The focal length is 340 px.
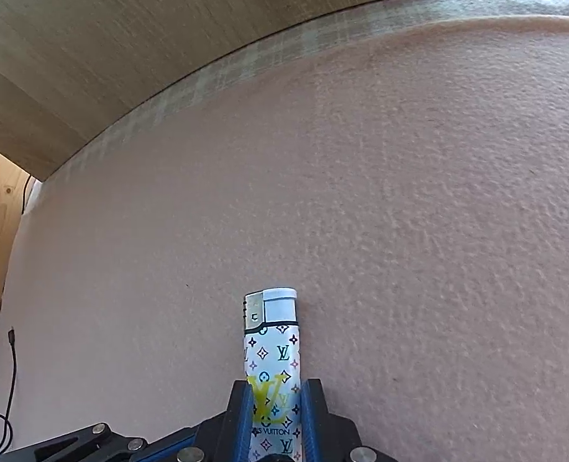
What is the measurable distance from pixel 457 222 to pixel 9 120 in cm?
48.8

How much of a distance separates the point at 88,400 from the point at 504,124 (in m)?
0.294

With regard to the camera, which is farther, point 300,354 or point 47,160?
point 47,160

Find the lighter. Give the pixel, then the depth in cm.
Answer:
[272, 361], 11.8 cm

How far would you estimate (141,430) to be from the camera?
0.515 ft

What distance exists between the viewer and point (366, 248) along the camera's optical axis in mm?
130

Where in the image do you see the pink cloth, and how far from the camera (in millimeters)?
(440, 195), 122 millimeters

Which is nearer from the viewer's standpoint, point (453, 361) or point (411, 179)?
point (453, 361)

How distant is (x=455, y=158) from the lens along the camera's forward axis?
0.124 meters

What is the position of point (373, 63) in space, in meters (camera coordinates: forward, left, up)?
(0.166, -0.047, 0.092)

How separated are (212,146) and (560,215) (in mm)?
188

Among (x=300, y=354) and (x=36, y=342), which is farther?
(x=36, y=342)

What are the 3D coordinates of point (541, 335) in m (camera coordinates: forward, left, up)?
(0.085, -0.085, -0.029)

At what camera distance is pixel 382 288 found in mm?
121

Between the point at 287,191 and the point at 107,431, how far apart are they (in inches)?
5.37

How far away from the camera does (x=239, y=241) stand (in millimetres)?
166

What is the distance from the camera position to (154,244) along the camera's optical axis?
0.204 metres

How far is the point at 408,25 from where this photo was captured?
6.59 inches

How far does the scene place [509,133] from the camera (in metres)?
0.115
